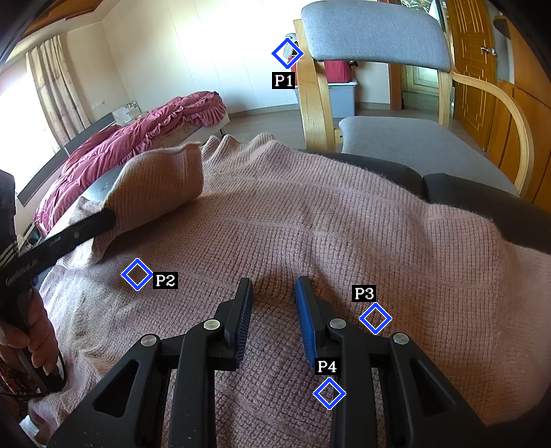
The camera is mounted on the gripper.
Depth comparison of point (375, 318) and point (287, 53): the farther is point (287, 53).
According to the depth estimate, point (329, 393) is 0.07m from the camera.
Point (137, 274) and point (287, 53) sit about 1.99m from each other.
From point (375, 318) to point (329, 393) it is 0.04m.
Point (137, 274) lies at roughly 0.15m from the camera.
